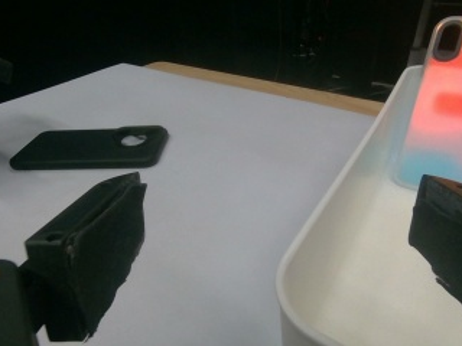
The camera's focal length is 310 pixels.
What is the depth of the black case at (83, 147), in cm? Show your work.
Real size ≈ 16.6 cm
Opposite edges: (22, 149), (163, 146)
Size in the image = √((163 - 22)² + (149 - 146)²) = 141 px
Distance from the camera = focal length · real size / size in the image = 310 · 16.6 / 141 = 36.5 cm
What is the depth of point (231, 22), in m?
1.471
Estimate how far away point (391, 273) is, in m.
0.216
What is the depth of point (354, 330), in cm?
18.6
